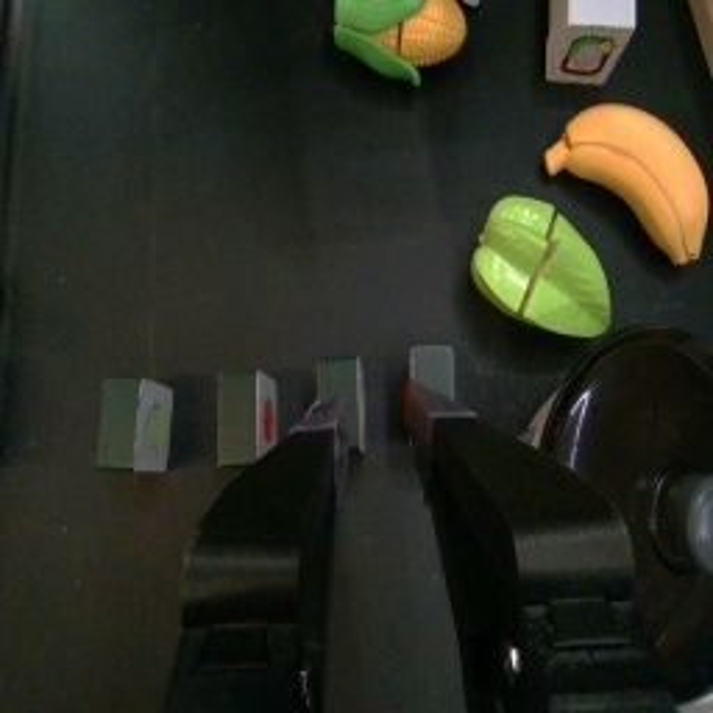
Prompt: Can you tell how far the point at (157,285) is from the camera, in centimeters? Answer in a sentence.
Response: The point at (157,285) sits 29.4cm from the camera.

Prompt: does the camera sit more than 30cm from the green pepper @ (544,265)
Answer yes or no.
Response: No

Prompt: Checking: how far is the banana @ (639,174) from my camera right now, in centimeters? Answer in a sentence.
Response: In this image, the depth of the banana @ (639,174) is roughly 24.9cm.

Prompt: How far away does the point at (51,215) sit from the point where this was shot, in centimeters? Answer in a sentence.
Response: Along the camera's viewing axis, the point at (51,215) is 31.1cm out.

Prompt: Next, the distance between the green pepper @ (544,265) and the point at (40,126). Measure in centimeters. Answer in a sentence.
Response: A string stretched from the green pepper @ (544,265) to the point at (40,126) would measure 36.5cm.

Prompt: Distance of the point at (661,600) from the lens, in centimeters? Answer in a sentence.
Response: From the lens, the point at (661,600) is about 17.2cm away.

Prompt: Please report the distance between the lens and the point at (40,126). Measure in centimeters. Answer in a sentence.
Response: The camera is separated from the point at (40,126) by 32.8cm.

